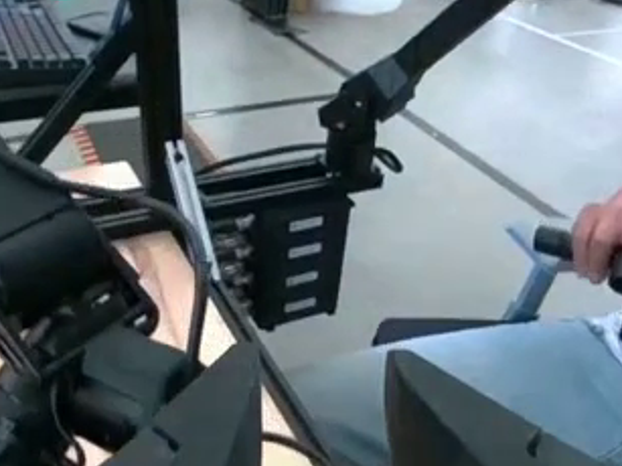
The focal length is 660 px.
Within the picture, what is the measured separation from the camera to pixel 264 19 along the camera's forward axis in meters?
3.892

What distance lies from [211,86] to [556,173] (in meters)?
1.552

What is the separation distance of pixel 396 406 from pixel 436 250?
208.7 cm

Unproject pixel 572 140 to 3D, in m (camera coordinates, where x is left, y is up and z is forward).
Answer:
(-1.129, 0.397, 2.938)

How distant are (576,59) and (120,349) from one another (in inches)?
159.41

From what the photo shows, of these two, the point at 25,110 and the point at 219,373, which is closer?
the point at 219,373

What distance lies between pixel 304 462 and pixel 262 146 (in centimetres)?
220.6

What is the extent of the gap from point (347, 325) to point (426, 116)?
1517 mm

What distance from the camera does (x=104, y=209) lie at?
0.723 meters

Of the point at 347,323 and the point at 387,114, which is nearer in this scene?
the point at 387,114

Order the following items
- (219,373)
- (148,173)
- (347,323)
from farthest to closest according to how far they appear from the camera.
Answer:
(347,323)
(148,173)
(219,373)

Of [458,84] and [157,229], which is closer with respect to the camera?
[157,229]

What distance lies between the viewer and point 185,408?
7.9 cm

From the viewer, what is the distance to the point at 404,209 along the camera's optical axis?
7.685ft

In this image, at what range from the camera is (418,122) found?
2982 mm

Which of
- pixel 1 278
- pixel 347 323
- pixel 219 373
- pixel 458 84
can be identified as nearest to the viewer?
pixel 219 373

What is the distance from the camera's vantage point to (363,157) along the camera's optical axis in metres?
0.808

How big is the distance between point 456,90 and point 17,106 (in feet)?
9.047

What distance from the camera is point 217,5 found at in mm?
4177

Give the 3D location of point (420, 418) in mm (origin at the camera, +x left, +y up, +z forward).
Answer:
(-14, -25, 88)

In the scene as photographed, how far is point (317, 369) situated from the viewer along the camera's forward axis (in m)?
0.857

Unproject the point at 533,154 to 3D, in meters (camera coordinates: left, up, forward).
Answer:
(-0.918, 0.320, 2.794)

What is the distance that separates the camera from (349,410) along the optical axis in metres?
0.797
